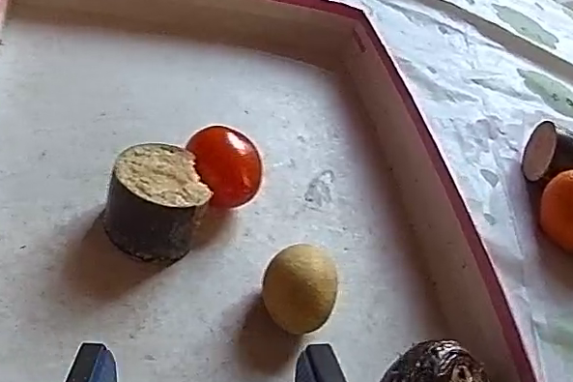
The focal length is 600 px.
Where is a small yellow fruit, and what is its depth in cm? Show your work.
Pixel: (300, 283)
Edges: (290, 333), (308, 244)
Size in pixels = √((308 − 290)² + (333 − 244)²) = 91 px
Actual size ≈ 2.9 cm
Depth = focal length × actual size ÷ size in pixels = 600 × 2.9 ÷ 91 = 19.1 cm
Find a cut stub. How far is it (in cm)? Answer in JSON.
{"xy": [156, 200], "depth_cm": 18.2}
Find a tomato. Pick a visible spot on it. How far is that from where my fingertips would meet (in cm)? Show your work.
Where the fingertips would meet: at (202, 356), depth ≈ 13.1 cm
Tomato: at (225, 157), depth ≈ 20.7 cm
Ahead = object depth − fingertip depth = 20.7 − 13.1 = 7.6 cm
Right of the fingertips ≈ 0.8 cm
Down from the fingertips ≈ -5.0 cm
Straight-line distance = √(ahead² + right² + down²) = √(7.6² + 0.8² + (-5.0)²) = 9.1 cm
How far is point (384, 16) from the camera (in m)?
0.367
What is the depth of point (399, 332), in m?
0.203
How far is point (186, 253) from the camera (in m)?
0.201
